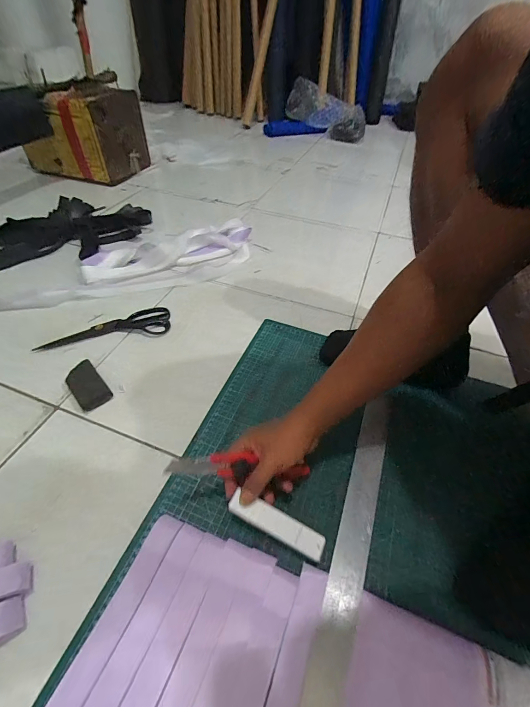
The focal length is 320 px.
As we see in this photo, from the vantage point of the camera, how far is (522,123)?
9.77 inches

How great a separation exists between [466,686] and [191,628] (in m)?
0.262

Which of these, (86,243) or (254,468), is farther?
(86,243)

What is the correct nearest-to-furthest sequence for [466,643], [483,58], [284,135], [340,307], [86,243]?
[466,643] < [483,58] < [340,307] < [86,243] < [284,135]

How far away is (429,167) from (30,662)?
2.363 ft

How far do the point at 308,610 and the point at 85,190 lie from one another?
4.092 feet

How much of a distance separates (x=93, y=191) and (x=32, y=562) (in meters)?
1.069

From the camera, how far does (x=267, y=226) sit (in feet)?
2.925

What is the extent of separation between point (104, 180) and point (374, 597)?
1.240 metres

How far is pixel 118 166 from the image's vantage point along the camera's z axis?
1.057 m

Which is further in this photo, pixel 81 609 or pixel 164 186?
pixel 164 186

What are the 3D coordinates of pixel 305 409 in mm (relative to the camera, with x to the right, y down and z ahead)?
(50, 69, 396)

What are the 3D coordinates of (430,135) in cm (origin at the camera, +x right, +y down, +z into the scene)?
(21.1, -27.7, 40.3)

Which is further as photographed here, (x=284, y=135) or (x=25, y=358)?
(x=284, y=135)

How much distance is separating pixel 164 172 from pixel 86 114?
28.0 centimetres

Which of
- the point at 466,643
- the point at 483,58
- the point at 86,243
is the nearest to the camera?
the point at 466,643

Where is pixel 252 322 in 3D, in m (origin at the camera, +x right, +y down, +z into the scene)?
(-0.025, -0.064, 0.654)

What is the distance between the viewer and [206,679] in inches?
11.70

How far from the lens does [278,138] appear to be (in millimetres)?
1555

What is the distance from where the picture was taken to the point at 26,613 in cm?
32.9

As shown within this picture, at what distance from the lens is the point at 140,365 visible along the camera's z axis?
550 mm

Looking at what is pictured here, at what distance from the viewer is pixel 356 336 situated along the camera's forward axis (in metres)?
0.383

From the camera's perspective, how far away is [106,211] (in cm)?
92.1
